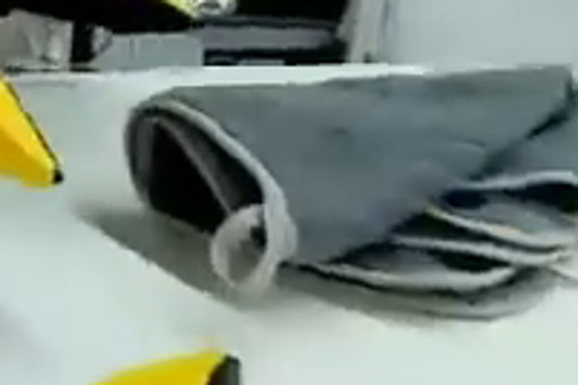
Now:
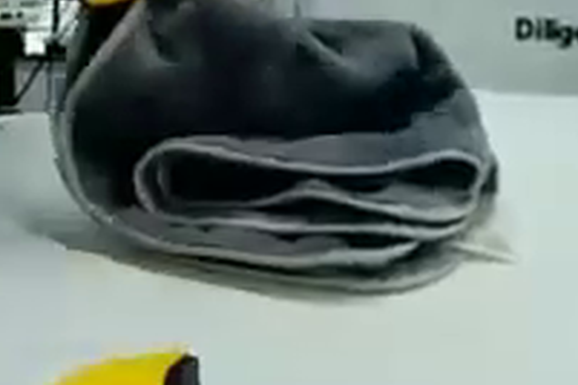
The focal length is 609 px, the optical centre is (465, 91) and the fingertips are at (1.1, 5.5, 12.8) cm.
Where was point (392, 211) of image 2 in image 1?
[494, 231]
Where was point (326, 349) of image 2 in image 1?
[399, 369]
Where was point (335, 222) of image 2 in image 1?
[430, 237]
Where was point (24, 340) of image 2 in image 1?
[65, 332]
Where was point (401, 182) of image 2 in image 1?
[506, 200]
